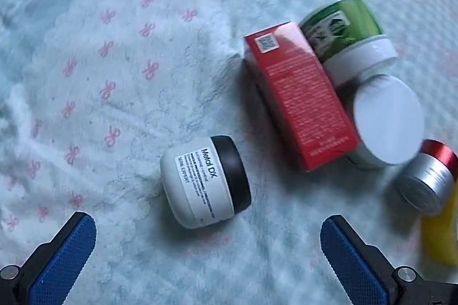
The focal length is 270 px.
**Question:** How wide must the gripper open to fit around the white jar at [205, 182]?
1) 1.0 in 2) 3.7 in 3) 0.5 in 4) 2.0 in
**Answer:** 4

